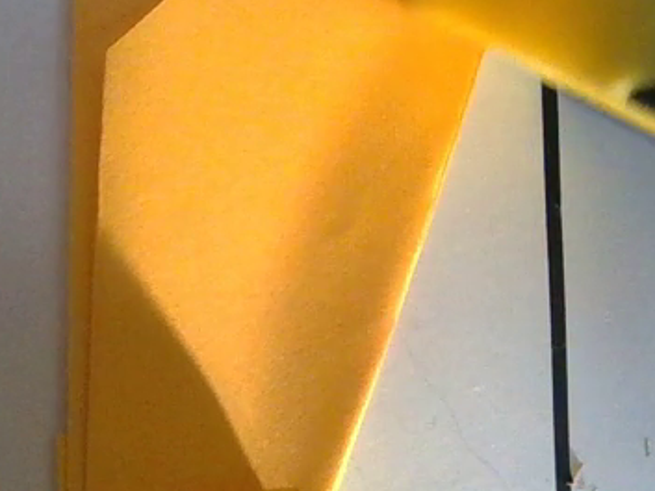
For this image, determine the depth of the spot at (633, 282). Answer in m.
~0.136 metres

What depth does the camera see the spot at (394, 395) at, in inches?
~4.1 inches

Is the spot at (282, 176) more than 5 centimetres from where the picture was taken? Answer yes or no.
yes

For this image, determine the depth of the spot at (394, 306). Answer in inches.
~4.0 inches

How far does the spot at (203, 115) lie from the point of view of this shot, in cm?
~8.5 centimetres

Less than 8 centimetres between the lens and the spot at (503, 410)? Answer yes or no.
no

